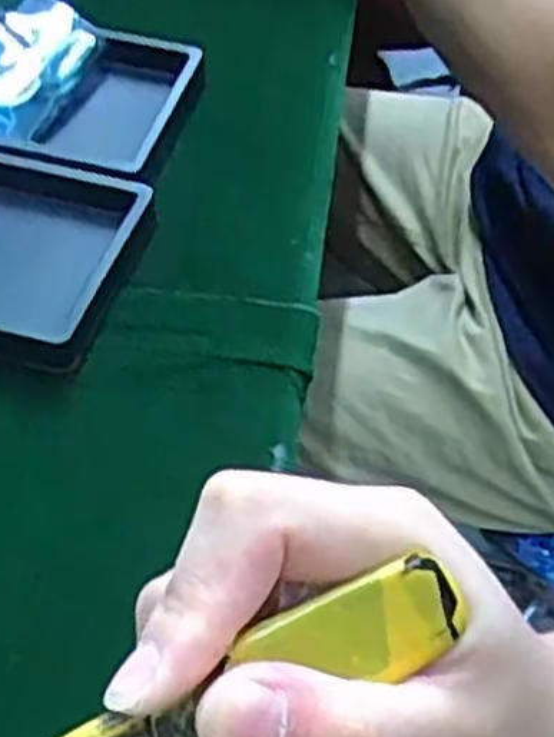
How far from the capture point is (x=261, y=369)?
35.4 cm

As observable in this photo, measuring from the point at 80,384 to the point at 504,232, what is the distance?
0.403 meters

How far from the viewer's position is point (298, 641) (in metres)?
0.173

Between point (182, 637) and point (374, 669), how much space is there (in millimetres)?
38

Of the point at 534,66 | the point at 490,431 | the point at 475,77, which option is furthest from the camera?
the point at 490,431

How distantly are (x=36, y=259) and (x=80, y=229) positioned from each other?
0.077 feet

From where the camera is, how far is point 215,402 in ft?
1.146

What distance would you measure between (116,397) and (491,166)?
15.54 inches

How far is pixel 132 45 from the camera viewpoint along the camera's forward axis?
459mm

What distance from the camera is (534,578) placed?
725 millimetres

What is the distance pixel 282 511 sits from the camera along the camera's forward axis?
0.556 ft

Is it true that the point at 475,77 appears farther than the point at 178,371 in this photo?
Yes

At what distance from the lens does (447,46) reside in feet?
1.640

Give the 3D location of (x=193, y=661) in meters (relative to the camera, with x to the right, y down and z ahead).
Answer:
(-0.014, 0.048, 0.160)

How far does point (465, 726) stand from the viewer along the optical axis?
17.8 cm

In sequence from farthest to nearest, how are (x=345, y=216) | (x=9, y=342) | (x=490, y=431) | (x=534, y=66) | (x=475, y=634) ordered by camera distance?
(x=345, y=216) → (x=490, y=431) → (x=534, y=66) → (x=9, y=342) → (x=475, y=634)

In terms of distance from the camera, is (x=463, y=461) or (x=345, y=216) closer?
(x=463, y=461)

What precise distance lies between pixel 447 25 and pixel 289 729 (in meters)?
0.404

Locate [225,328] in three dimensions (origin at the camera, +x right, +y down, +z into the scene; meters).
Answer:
(-0.019, -0.014, 0.365)

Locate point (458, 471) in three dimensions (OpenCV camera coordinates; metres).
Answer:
(0.125, 0.072, 0.689)

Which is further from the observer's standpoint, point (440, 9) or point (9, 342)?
point (440, 9)

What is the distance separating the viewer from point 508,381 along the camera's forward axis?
673mm

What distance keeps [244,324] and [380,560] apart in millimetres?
197
